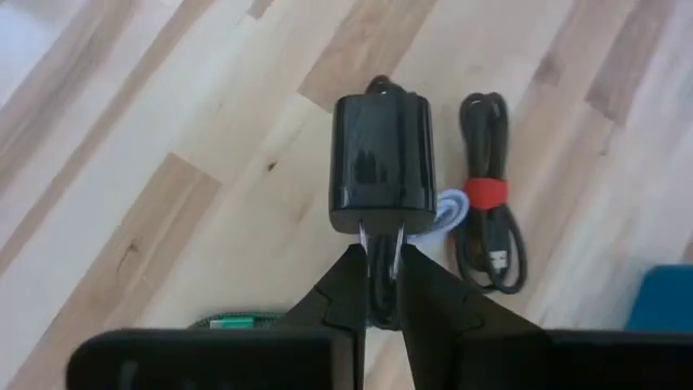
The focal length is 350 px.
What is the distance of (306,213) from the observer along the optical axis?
0.733ft

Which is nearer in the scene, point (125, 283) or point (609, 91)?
point (125, 283)

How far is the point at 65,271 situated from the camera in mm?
199

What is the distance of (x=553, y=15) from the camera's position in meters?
0.260

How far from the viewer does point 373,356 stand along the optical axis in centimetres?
22.7

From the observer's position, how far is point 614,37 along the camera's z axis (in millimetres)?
268

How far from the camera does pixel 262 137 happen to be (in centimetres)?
22.1

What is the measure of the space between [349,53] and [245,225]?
0.428 feet

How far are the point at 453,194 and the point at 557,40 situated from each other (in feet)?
0.502

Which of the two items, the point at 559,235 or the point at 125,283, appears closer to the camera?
the point at 125,283

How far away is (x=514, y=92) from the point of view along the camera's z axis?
0.827 ft

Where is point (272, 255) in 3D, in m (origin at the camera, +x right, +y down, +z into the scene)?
(-0.047, 0.035, 0.219)

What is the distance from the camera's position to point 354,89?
0.232 m

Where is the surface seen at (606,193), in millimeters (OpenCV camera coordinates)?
(193, -4, 261)

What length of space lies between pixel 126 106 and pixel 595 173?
32.2 cm

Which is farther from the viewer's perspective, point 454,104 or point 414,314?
point 454,104

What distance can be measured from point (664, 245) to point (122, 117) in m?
0.389
